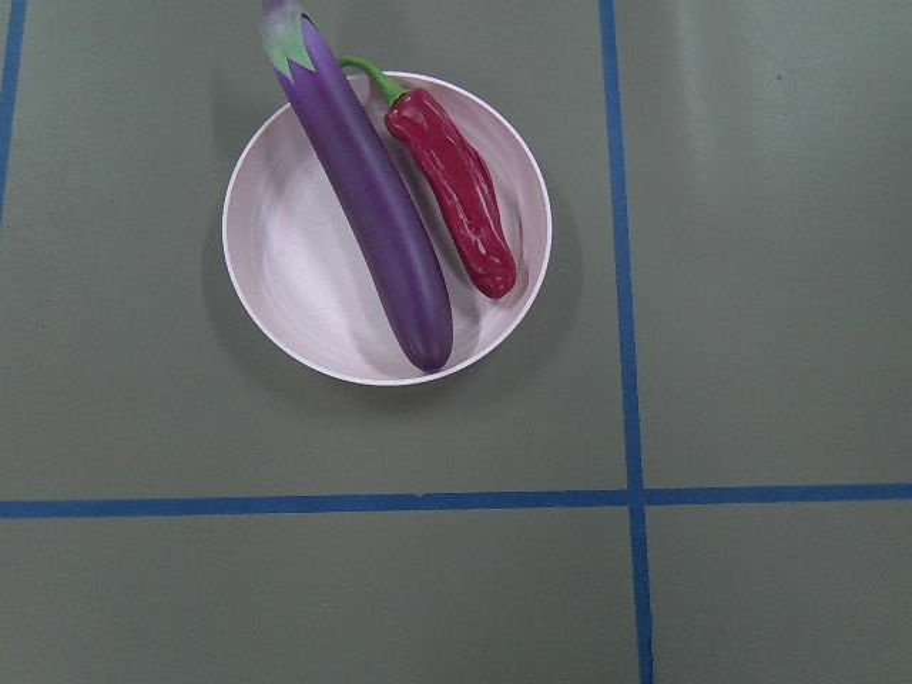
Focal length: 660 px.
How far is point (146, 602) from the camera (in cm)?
38.8
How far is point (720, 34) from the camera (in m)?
0.464
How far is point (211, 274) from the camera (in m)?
0.421
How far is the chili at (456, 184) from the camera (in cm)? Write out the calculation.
Actual span: about 14.9 cm
Endpoints: (392, 77), (515, 282)
Span in the image = sqrt((515 - 392)^2 + (282 - 77)^2) = 239 px
Distance from the camera = focal length * actual span / span in the image = 660 * 14.9 / 239 = 41.1 cm
